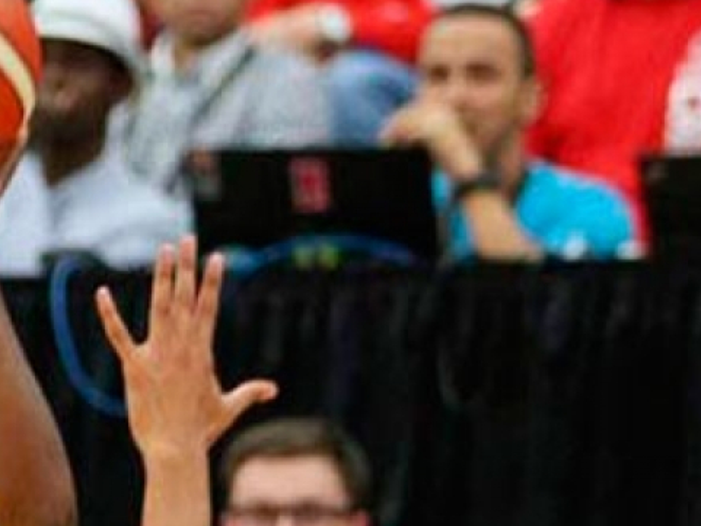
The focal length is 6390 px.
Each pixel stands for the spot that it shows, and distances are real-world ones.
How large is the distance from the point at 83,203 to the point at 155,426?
304 inches

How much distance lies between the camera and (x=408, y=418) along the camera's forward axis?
14462 millimetres

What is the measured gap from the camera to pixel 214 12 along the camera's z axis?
1698 centimetres

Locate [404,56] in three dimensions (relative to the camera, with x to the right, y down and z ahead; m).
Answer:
(0.14, -0.55, 16.98)

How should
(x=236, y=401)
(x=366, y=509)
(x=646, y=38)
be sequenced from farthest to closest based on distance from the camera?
(x=646, y=38), (x=366, y=509), (x=236, y=401)

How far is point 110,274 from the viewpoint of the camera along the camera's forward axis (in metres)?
14.5

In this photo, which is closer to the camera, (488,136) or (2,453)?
(2,453)

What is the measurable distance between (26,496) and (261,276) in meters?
5.67

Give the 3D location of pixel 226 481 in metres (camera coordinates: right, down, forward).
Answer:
(-0.28, 0.49, 14.33)

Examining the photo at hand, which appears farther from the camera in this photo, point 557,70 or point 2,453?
point 557,70

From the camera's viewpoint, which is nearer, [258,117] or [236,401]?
[236,401]

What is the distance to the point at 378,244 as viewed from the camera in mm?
14738

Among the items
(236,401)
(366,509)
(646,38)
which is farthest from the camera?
(646,38)

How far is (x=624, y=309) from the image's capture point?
1412 centimetres

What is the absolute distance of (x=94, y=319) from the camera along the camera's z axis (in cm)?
1459

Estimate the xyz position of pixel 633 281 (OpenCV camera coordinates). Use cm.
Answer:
(62, 4, 1409)

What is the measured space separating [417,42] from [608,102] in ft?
2.77

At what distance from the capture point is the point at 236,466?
13.8 m

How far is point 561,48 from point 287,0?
159 cm

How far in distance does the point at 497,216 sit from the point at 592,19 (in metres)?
1.55

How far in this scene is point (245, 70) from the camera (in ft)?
54.3

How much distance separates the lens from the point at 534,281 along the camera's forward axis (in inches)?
561

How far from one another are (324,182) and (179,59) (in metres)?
2.59
